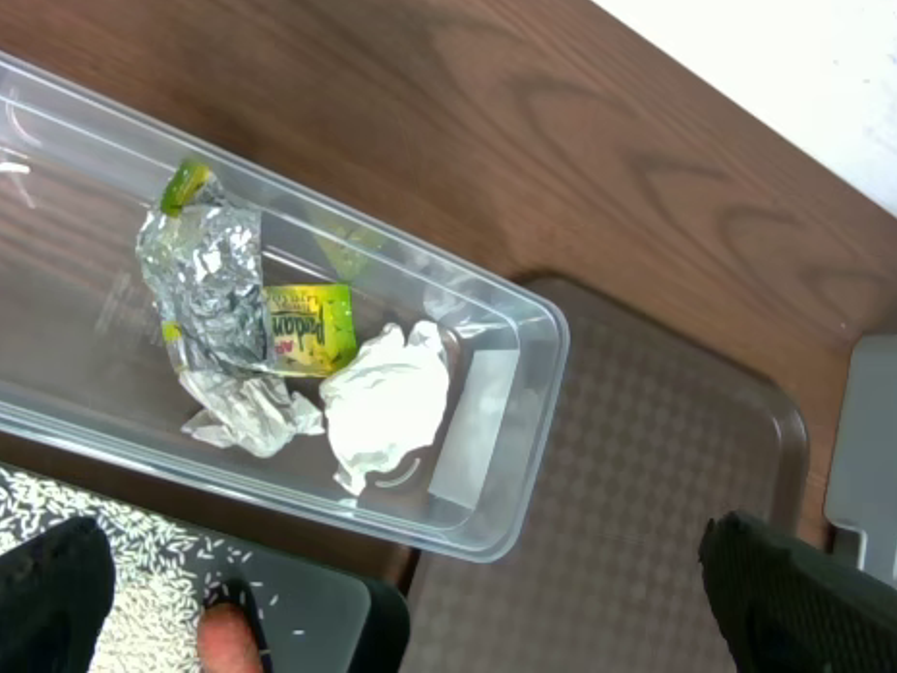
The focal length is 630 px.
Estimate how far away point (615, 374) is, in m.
0.450
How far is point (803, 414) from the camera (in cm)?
52.0
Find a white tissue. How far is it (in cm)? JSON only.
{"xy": [383, 395], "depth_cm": 35.2}
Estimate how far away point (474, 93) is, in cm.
43.1
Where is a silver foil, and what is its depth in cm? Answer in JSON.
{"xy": [198, 248], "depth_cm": 27.4}
